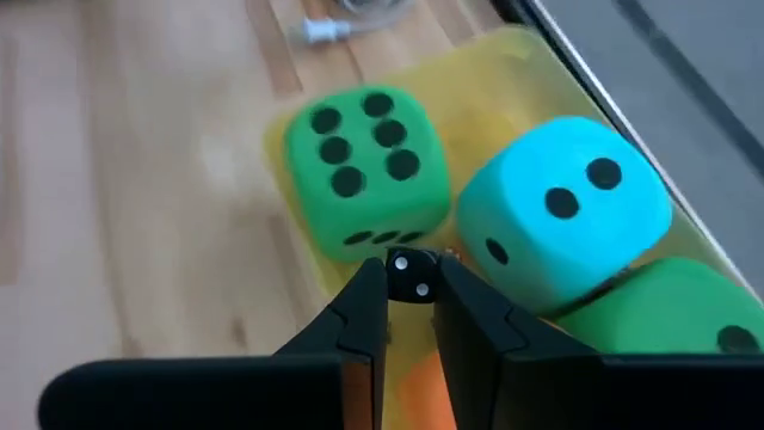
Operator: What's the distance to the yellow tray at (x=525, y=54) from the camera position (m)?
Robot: 0.259 m.
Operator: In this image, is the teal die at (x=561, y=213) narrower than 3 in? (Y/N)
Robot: N.
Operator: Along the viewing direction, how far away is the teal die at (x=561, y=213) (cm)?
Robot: 18.2 cm.
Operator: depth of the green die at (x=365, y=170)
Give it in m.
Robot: 0.192 m.
